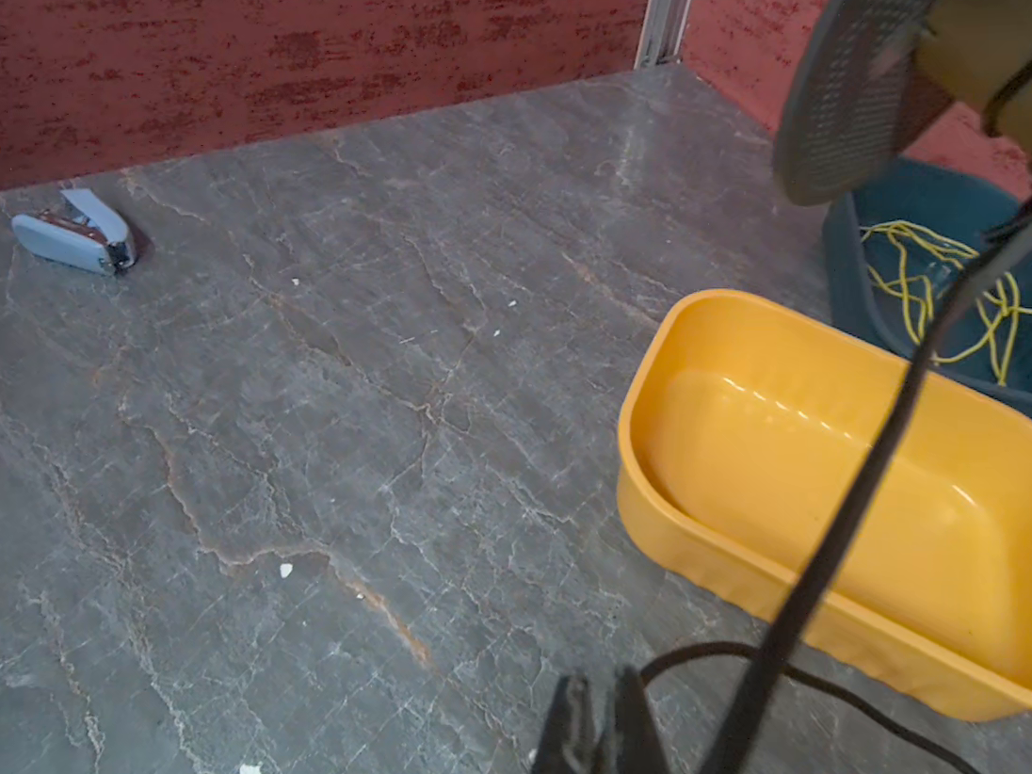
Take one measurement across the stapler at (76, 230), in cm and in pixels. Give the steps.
Real size ≈ 4.8 cm
Opposite edges: (66, 266), (89, 189)
Size in pixels = √((89 − 66)² + (266 − 189)²) = 80 px
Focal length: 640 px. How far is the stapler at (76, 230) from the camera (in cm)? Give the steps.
Distance from the camera = focal length × real size / size in pixels = 640 × 4.8 / 80 = 38.4 cm
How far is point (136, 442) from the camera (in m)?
0.34
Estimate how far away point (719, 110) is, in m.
0.68
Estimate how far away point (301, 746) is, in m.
0.27
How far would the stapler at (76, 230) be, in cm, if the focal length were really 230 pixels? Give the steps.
Distance from the camera = focal length × real size / size in pixels = 230 × 4.8 / 80 = 13.8 cm
